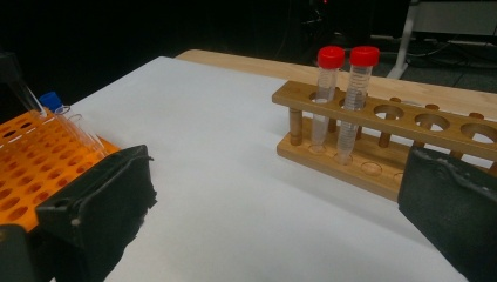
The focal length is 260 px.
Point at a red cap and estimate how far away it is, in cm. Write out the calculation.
Position in the image: (332, 53)
Edges: (318, 57), (344, 57)
Apparent size = 344 − 318 = 26 px
Real size ≈ 2.0 cm
Distance = focal length × real size ÷ apparent size = 260 × 2.0 ÷ 26 = 20.0 cm
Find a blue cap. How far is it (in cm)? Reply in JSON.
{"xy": [50, 101], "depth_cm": 26.9}
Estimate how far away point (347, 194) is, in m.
0.255
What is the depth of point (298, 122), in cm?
27.7
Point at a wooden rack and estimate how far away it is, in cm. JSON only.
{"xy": [424, 126], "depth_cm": 20.6}
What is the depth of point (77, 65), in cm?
100.3
